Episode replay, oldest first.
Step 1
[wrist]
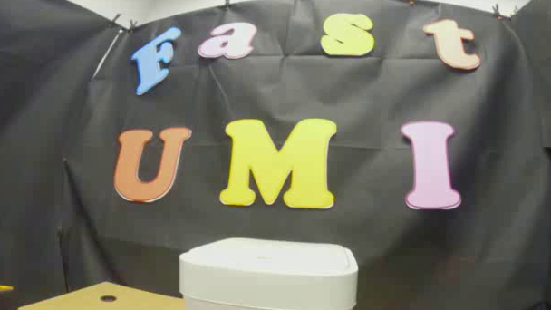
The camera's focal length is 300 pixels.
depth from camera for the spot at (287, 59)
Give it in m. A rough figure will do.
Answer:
1.01
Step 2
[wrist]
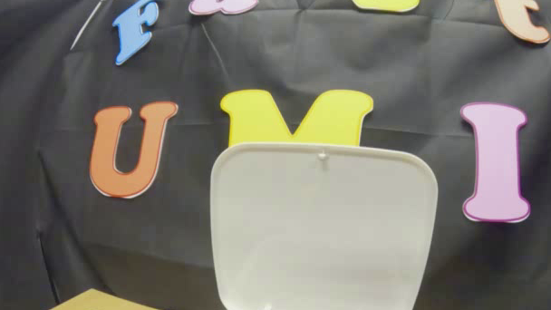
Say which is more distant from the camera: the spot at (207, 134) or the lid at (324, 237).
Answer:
spot at (207, 134)
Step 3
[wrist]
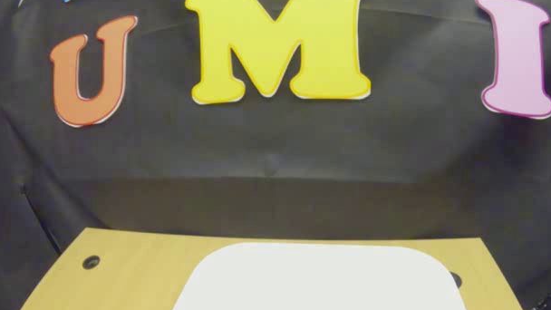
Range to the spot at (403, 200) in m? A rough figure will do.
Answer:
0.58
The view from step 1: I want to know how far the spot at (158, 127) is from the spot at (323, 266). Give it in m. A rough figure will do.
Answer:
0.93
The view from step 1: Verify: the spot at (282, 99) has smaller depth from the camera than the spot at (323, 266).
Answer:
no
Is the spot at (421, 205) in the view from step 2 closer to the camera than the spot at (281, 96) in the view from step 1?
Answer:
yes
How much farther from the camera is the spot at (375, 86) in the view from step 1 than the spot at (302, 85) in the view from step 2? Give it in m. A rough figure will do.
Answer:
0.24
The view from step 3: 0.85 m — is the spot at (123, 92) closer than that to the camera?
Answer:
yes
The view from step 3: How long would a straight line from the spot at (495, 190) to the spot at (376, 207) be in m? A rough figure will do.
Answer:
0.29
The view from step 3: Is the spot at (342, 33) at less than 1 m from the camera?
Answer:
yes
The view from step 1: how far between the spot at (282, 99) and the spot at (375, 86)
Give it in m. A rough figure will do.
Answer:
0.31
